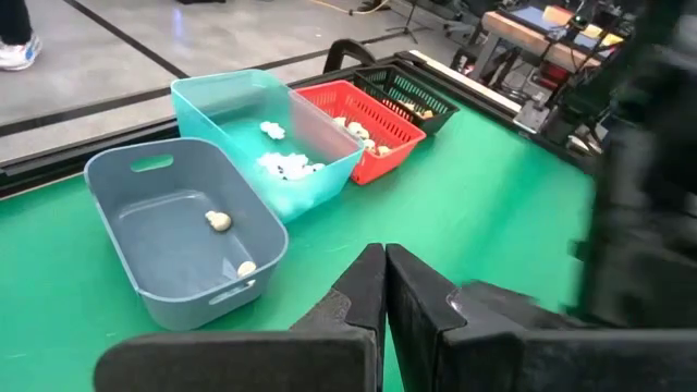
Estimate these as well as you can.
### The spot at pixel 475,51 and the spot at pixel 167,132: which of them is farther from the lens?
spot at pixel 475,51

### Estimate the real-world distance between the spot at pixel 569,84 and the spot at pixel 475,51. Report lengths in inches. Roughly is fine.
86

### Next, the distance between the spot at pixel 167,132 and the spot at pixel 266,353. Report lengths in inches. Roughly is fine.
16

